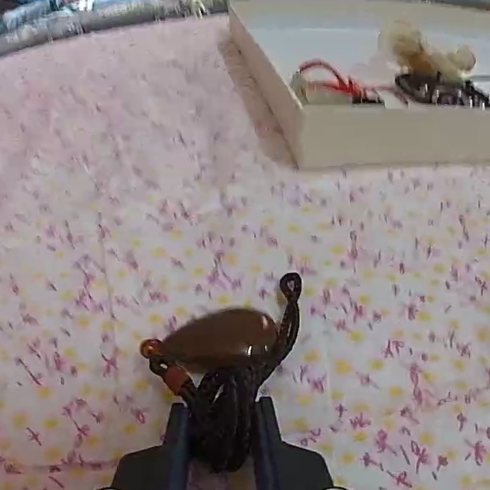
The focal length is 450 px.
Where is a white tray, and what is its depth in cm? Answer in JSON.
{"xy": [276, 33], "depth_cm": 35.1}
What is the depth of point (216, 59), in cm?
32.1
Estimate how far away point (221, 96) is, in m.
0.274
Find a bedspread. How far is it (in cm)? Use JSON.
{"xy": [85, 194], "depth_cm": 21.5}
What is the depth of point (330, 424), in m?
0.131
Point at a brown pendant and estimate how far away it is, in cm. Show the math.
Location: (231, 336)
Endpoints: (163, 357), (276, 325)
Size in pixels = √((276 − 163)² + (357 − 325)²) = 117 px
Actual size ≈ 3.8 cm
Distance from the camera = focal length × actual size / size in pixels = 450 × 3.8 / 117 = 14.6 cm
